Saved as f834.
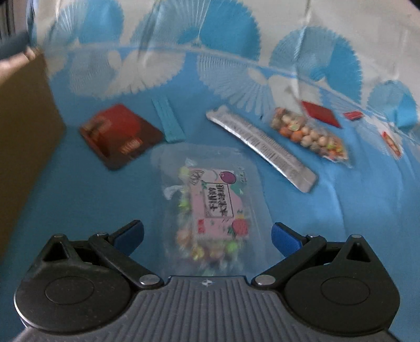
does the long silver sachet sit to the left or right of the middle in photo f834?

right

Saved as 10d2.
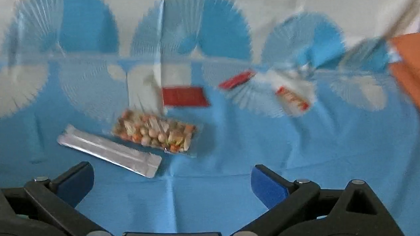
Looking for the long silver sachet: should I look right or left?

left

